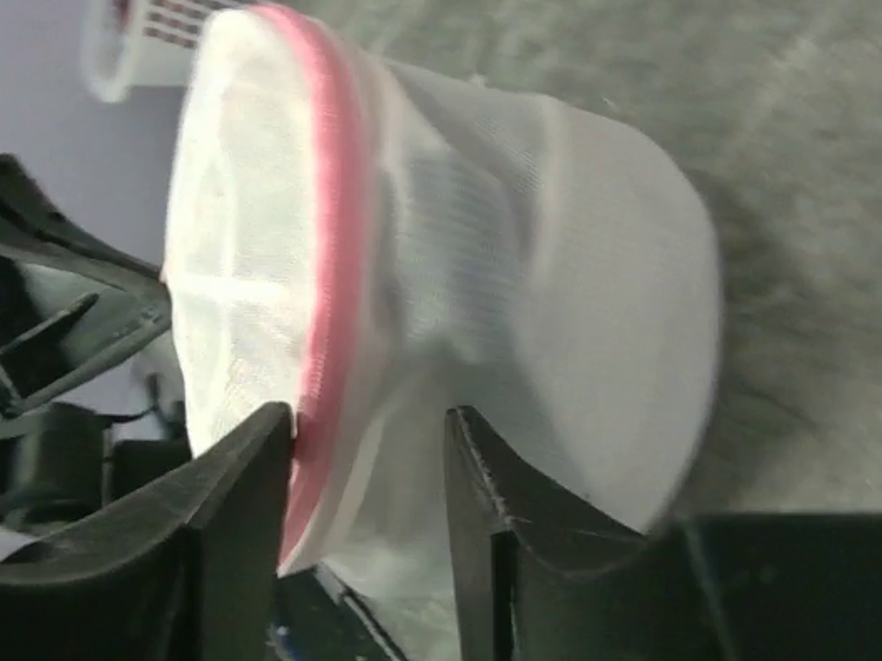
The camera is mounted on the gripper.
Operator: What's the z-distance of the laundry bag at pixel 440,252 from the camera? A rough figure will do.
Robot: The laundry bag at pixel 440,252 lies at roughly 14 cm from the camera.
Operator: Does the laundry bag at pixel 440,252 lie on the left-hand or right-hand side of the gripper?
Robot: The side of the gripper that the laundry bag at pixel 440,252 is on is the right.
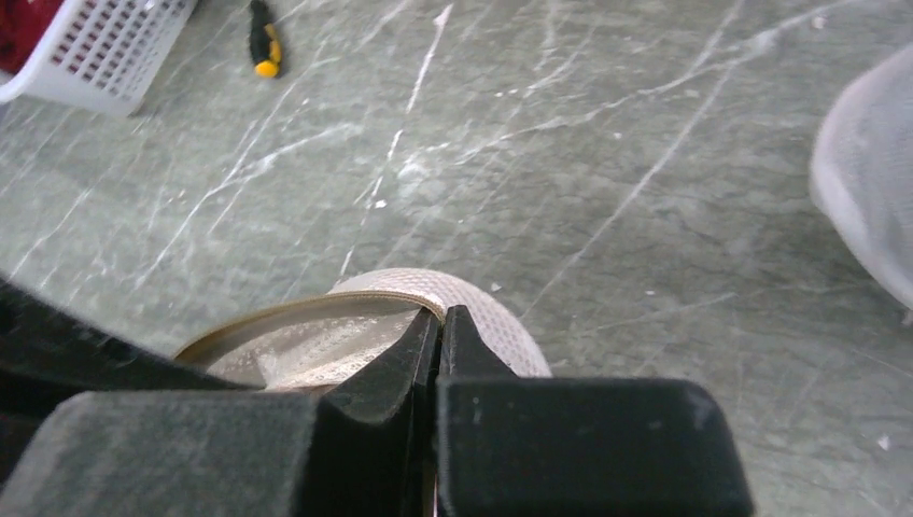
Operator: What's the z-distance of the small screwdriver from the camera? A rough figure will do.
Robot: The small screwdriver lies at roughly 41 cm from the camera.
Operator: Does the white plastic lattice basket at pixel 93,64 lie on the left-hand or right-hand side of the gripper?
Robot: The side of the gripper that the white plastic lattice basket at pixel 93,64 is on is the left.
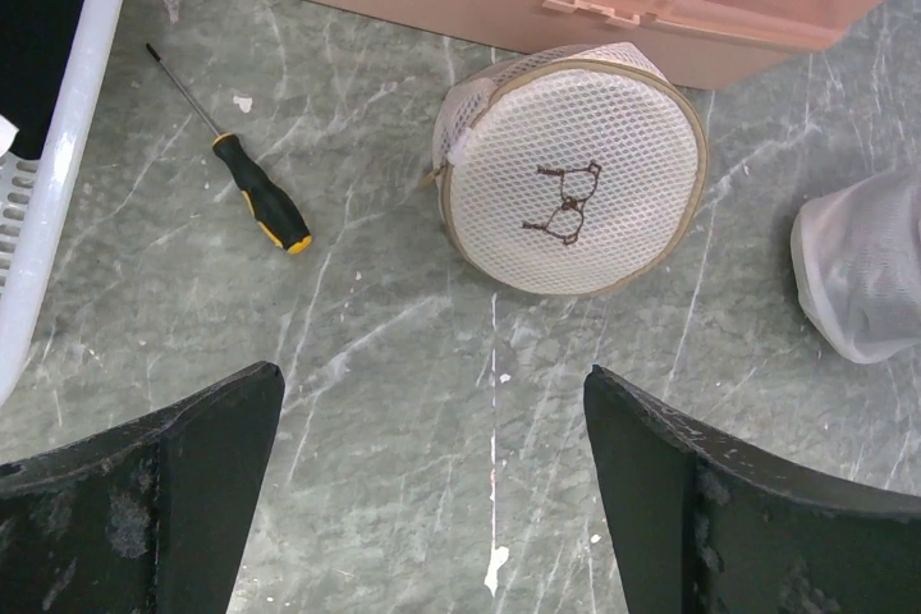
Operator: What's the z-distance of the bag at pixel 893,242 from the camera? A rough figure will do.
Robot: The bag at pixel 893,242 lies at roughly 42 cm from the camera.
Operator: Does the bag at pixel 893,242 lie on the left-hand or right-hand side of the gripper?
Robot: The side of the gripper that the bag at pixel 893,242 is on is the right.
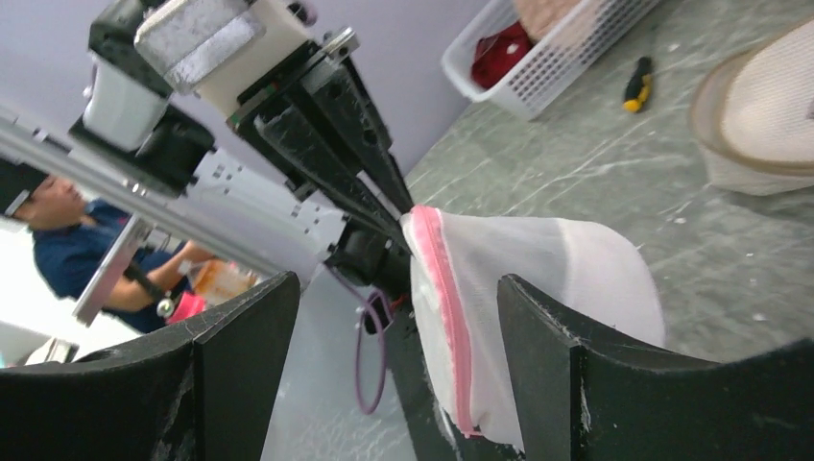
Operator: What's the z-distance of the pink zipper from the camera? A rough figure will do.
Robot: The pink zipper lies at roughly 21 cm from the camera.
Operator: Does the pink zipper lie on the left-hand or right-hand side of the gripper?
Robot: The side of the gripper that the pink zipper is on is the right.
